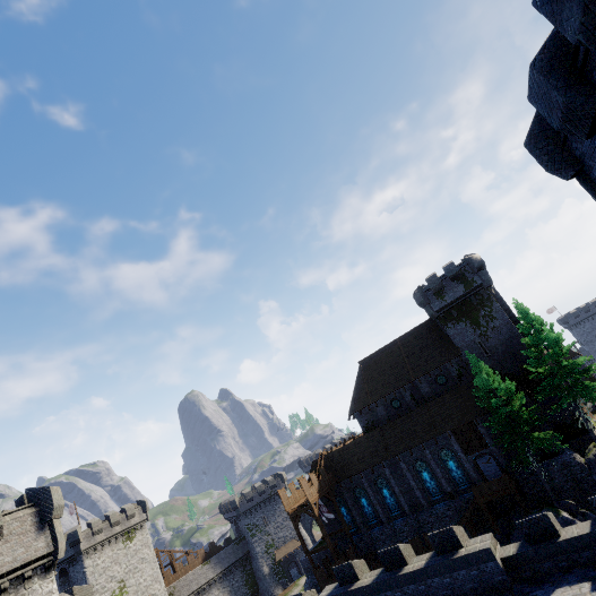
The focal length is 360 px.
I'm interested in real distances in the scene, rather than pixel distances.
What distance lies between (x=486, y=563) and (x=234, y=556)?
60677 millimetres

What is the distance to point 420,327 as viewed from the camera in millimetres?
43888

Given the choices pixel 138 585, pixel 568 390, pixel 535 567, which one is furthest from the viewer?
pixel 138 585

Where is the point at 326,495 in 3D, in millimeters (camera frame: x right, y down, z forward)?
(3081, 21290, 37547)

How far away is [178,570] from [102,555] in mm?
13616

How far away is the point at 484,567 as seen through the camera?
48.9ft

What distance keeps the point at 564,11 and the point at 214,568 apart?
2947 inches

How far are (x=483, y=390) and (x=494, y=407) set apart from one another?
5.71 ft

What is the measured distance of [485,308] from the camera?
37871mm

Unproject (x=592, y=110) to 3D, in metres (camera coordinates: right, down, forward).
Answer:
(6.05, -3.82, 7.47)

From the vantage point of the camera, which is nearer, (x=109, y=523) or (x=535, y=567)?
(x=535, y=567)

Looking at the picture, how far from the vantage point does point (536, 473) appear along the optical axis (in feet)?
102

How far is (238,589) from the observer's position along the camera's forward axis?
59095mm

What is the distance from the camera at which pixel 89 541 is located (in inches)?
1898

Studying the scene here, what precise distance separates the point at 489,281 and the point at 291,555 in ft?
195

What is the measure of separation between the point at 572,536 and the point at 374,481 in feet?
90.8

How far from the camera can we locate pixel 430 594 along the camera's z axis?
52.1 ft

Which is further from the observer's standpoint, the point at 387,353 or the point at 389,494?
the point at 387,353

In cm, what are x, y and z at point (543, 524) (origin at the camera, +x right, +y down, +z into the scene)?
(1035, 957, 1447)

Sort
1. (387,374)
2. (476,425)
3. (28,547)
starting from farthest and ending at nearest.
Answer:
1. (387,374)
2. (476,425)
3. (28,547)

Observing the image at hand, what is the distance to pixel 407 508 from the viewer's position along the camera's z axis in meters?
36.6

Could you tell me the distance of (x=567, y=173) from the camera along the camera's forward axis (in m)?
10.4

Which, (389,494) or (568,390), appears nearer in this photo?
(568,390)
